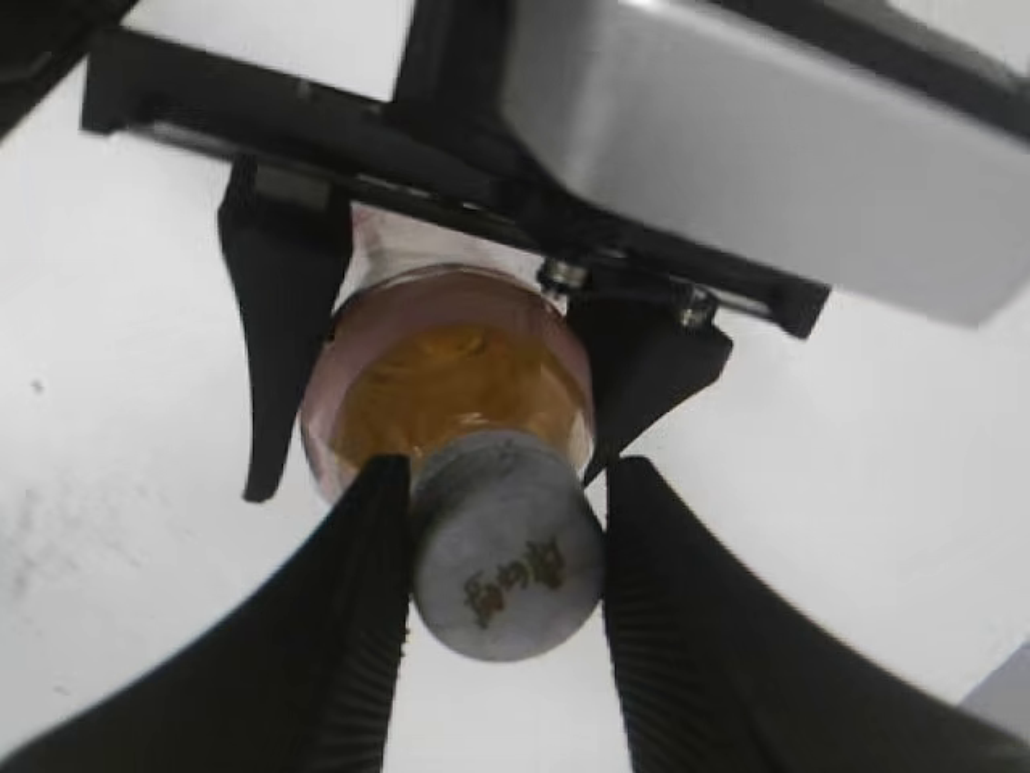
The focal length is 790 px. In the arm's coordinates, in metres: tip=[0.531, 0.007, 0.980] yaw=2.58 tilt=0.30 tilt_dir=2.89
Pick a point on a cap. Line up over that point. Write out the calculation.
Cap: at (507, 549)
Where the gripper would land: (511, 522)
Gap right in the picture ≈ -0.004 m
Gap up in the picture ≈ 0.003 m
Picture right, in the arm's axes = (cos(yaw), sin(yaw)) = (cos(2.58), sin(2.58)) = (-0.846, 0.533)
Picture up, in the arm's axes = (-sin(yaw), cos(yaw)) = (-0.533, -0.846)
Move = gap right · picture right + gap up · picture up = -0.004 · (-0.846, 0.533) + 0.003 · (-0.533, -0.846) = (0.002, -0.005) m
New position = tip + move = (0.531, 0.007) + (0.002, -0.005) = (0.533, 0.002) m
Distance to move = √(0.002² + (-0.005)²) = 0.005 m
Already lined up (within 0.02 m)? 0.005 < 0.02, so yes
